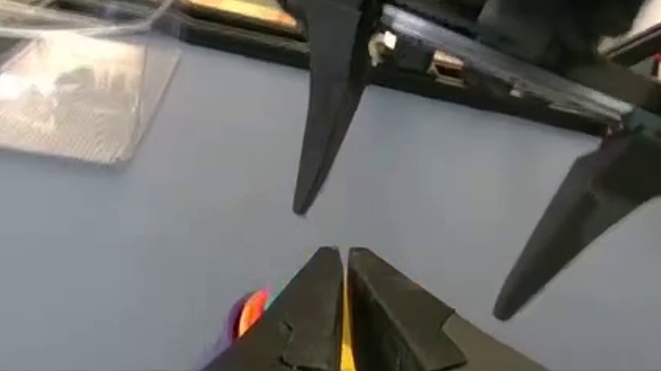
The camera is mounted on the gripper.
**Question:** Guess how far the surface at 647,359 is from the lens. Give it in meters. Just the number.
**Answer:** 0.302

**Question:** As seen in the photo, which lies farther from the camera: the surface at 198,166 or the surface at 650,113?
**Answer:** surface at 198,166

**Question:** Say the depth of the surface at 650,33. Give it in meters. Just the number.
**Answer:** 0.516

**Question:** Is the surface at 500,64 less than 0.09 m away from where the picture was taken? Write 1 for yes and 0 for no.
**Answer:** 0

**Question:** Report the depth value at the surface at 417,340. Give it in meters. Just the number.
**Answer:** 0.067

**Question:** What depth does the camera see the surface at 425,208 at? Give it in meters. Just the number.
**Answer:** 0.371

